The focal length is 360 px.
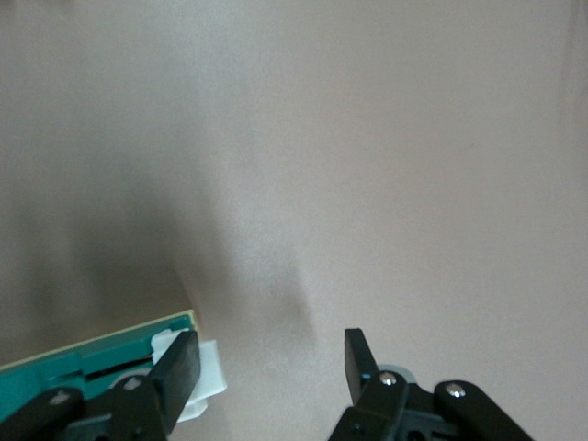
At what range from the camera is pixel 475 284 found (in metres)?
0.255

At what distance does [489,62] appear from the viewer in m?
0.275

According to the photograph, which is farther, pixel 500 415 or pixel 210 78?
pixel 210 78

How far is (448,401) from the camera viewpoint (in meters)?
0.099

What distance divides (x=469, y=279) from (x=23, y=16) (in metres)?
0.327

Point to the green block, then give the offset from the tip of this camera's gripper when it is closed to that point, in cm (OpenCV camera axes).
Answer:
[83,367], offset (-8.3, 0.4, -0.9)

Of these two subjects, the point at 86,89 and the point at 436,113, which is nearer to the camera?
the point at 86,89

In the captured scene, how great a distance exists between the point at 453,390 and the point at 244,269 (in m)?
0.141

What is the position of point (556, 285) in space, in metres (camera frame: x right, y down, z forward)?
(0.200, 0.049, 0.271)

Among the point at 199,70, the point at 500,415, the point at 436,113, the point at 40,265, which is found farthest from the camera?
the point at 436,113

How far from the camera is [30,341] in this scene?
18.9 cm

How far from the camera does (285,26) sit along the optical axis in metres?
0.239

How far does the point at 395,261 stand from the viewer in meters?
0.242

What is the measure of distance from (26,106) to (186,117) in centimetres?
8.7

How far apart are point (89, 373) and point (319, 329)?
127 millimetres

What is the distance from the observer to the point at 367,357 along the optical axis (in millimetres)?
130

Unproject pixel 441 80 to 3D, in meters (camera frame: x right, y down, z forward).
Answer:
(0.108, -0.106, 0.263)

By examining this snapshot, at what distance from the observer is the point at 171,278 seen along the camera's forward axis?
208 mm
